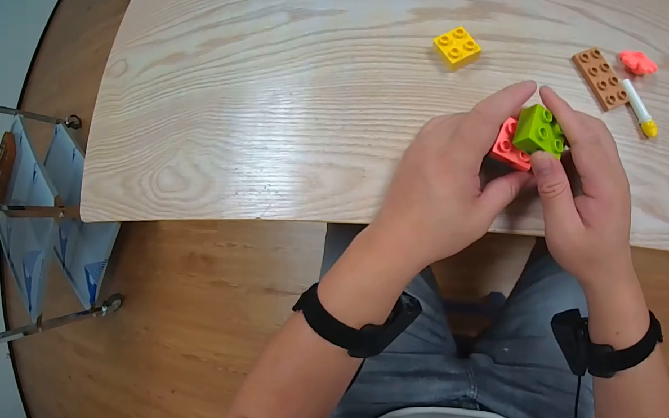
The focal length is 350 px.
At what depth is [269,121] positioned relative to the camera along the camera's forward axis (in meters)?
0.339

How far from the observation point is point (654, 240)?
0.223m

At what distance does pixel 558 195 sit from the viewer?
0.657 feet

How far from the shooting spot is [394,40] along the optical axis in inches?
12.14

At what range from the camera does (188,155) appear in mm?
362

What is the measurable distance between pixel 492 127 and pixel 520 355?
34.9 centimetres

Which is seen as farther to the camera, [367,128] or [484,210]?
[367,128]

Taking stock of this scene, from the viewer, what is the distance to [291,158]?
0.328 m

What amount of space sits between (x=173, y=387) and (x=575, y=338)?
4.727 ft

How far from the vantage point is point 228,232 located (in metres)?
1.168

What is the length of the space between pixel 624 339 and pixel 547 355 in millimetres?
205

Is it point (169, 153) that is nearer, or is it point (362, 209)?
point (362, 209)

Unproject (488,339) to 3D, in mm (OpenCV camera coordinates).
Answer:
(216, 183, 432)

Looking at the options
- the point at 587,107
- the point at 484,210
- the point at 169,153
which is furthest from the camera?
the point at 169,153

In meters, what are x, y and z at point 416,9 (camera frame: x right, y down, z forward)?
(0.069, -0.206, 0.305)

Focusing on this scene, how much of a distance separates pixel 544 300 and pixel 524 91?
0.343m

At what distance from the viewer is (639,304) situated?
0.188 meters

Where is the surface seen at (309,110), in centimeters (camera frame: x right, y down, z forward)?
(-2.7, -9.4, 32.6)

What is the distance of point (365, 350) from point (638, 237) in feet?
0.903

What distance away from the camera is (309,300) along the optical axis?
28.0cm

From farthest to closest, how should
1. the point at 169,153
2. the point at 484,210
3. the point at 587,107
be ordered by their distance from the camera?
the point at 169,153 > the point at 587,107 > the point at 484,210

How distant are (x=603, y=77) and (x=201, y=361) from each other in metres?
1.328
